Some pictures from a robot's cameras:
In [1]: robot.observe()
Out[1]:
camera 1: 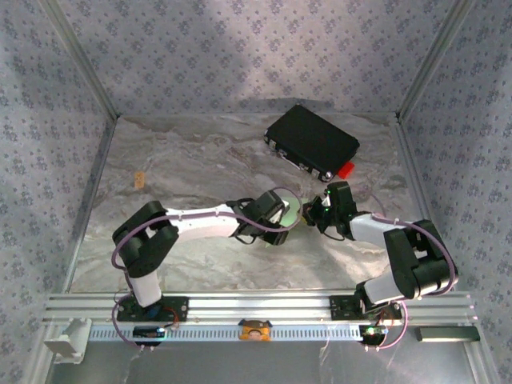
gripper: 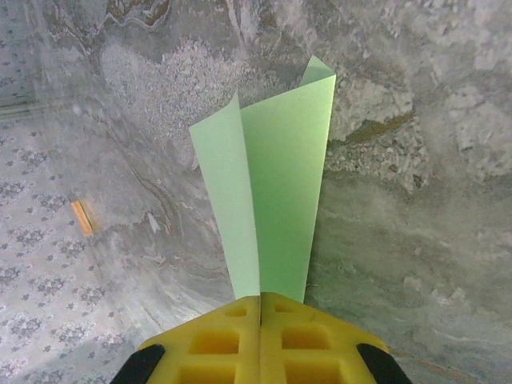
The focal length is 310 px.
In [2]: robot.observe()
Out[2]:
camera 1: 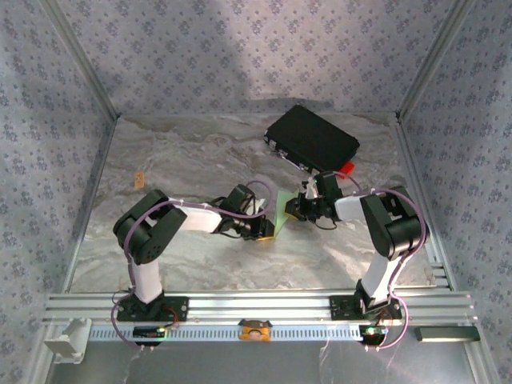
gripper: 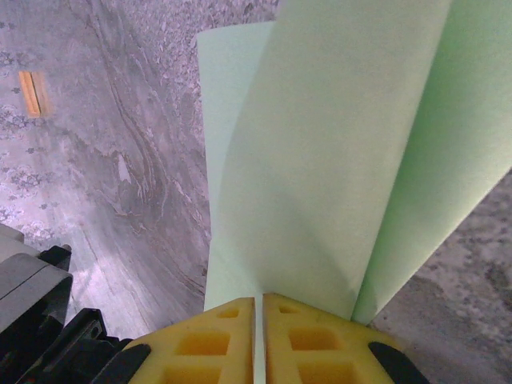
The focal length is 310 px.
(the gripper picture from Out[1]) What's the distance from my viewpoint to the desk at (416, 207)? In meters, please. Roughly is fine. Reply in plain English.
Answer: The photo places the desk at (416, 207) at a depth of 0.08 m.
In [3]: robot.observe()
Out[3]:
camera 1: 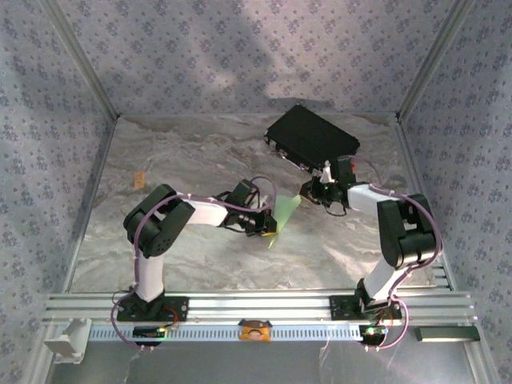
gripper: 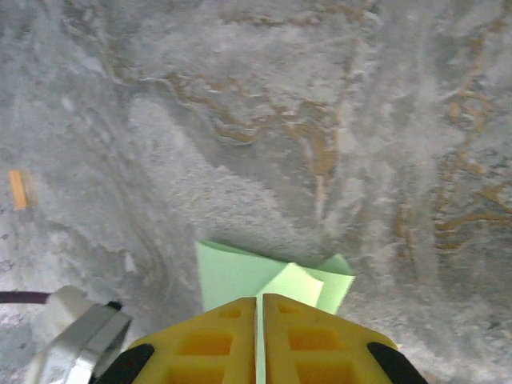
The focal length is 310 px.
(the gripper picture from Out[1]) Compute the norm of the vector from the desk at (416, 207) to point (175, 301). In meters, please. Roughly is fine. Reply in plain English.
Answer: Taking depth into account, the desk at (416, 207) and point (175, 301) are 0.26 m apart.
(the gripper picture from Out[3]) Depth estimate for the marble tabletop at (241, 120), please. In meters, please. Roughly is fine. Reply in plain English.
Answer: The marble tabletop at (241, 120) sits 0.15 m from the camera.
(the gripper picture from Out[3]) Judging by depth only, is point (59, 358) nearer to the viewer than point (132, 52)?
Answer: yes
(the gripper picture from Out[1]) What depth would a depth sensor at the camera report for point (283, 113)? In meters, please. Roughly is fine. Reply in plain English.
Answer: The depth at point (283, 113) is 0.10 m.
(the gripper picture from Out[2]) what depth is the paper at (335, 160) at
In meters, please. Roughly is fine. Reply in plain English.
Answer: Looking through the camera, the paper at (335, 160) is about 0.07 m away.
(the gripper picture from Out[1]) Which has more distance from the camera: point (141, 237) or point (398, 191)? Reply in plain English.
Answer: Measured from the camera, the farther of point (398, 191) and point (141, 237) is point (141, 237).
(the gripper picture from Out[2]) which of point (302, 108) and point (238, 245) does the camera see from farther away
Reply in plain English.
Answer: Given point (302, 108) and point (238, 245), the farther one from the lens is point (238, 245).
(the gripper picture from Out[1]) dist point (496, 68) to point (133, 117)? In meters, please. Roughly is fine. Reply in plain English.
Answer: Point (133, 117) lies at a distance from point (496, 68) of about 0.20 m.
